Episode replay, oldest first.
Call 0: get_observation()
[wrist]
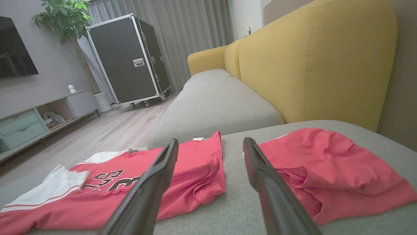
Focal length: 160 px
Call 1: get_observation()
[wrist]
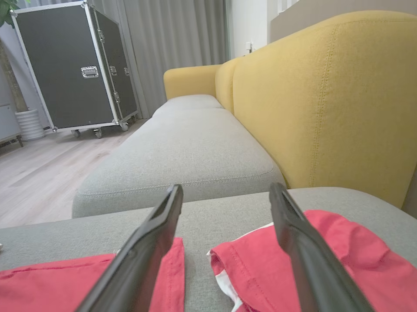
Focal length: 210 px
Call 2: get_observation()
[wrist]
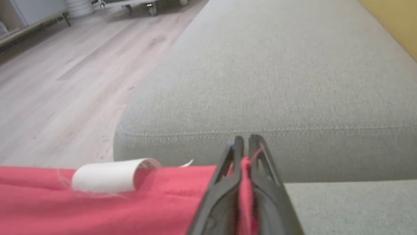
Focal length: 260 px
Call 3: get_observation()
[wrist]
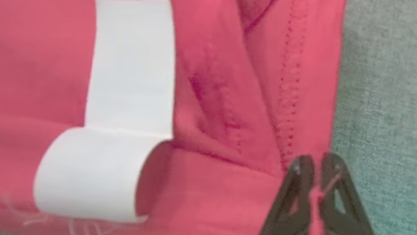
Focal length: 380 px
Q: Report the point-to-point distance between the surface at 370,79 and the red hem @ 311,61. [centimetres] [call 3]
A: 3 cm
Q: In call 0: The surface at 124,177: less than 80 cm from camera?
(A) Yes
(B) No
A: (A) Yes
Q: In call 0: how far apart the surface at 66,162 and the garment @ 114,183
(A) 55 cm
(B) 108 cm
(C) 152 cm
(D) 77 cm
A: (C) 152 cm
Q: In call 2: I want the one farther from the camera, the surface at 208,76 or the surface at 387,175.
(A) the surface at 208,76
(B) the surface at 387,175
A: (A) the surface at 208,76
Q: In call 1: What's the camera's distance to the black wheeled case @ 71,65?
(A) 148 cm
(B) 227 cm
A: (B) 227 cm
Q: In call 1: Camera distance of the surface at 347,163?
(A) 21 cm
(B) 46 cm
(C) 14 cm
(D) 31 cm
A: (B) 46 cm
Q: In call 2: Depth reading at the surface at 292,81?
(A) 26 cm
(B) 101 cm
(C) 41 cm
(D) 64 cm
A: (C) 41 cm
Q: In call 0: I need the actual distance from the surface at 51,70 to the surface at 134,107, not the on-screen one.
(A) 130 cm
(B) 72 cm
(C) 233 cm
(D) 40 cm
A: (A) 130 cm
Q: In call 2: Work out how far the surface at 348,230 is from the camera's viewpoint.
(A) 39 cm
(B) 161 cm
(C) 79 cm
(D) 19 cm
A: (D) 19 cm
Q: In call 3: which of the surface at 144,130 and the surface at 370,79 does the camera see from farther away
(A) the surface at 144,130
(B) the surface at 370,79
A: (B) the surface at 370,79
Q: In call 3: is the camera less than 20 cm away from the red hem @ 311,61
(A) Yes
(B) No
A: (A) Yes
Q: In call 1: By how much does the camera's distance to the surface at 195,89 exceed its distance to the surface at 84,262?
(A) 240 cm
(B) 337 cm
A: (A) 240 cm
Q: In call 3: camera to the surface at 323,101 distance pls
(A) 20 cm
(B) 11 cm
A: (B) 11 cm
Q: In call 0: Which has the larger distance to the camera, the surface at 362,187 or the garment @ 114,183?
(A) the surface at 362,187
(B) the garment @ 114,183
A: (B) the garment @ 114,183
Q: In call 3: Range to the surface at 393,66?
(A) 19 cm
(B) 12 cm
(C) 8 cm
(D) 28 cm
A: (B) 12 cm
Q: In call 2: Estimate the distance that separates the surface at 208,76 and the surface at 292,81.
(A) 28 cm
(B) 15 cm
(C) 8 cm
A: (B) 15 cm
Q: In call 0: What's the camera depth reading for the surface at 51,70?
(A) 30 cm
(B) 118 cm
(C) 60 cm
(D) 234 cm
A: (D) 234 cm
